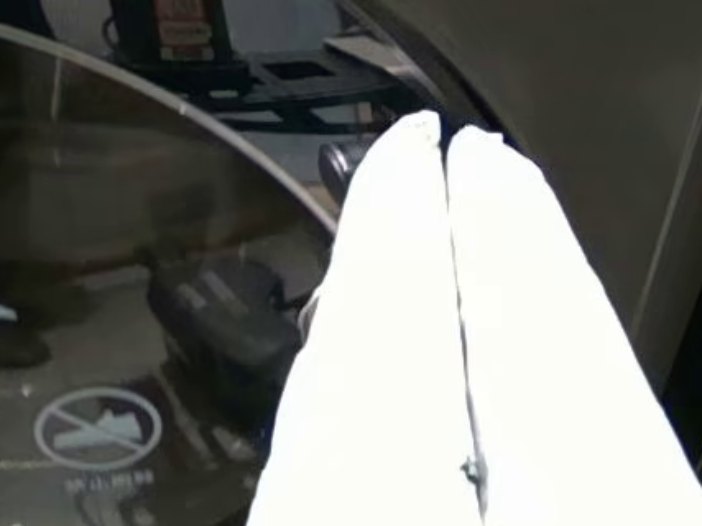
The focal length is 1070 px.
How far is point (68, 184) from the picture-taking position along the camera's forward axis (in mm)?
365

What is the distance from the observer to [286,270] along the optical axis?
396 millimetres

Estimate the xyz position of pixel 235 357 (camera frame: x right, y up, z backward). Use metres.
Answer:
(-0.046, -0.037, -0.433)

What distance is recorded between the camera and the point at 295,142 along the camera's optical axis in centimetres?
34.8

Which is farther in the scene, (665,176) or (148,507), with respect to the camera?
(148,507)

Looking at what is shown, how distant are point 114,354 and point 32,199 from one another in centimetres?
8.2

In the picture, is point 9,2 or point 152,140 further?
point 152,140

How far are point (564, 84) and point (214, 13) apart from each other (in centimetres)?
11.4

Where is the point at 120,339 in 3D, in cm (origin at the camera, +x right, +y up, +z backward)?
(-8.9, -2.9, -42.0)

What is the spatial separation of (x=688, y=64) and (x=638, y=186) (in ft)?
0.175

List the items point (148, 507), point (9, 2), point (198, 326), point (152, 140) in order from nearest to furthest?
point (9, 2) → point (152, 140) → point (198, 326) → point (148, 507)

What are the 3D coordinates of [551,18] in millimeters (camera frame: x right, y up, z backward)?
(61, 74, -322)

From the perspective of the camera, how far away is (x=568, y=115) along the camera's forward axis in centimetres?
35.3

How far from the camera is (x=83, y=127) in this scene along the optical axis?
346mm

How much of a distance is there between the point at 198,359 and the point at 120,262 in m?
0.060

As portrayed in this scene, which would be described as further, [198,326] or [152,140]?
[198,326]

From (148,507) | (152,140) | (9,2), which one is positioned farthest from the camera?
(148,507)

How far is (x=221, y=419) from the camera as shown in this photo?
0.462 meters

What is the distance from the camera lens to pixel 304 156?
0.352 m

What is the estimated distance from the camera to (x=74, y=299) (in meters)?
0.404

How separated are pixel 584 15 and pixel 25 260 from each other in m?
0.212

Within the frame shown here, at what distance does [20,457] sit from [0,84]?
194 millimetres

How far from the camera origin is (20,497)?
1.586 ft
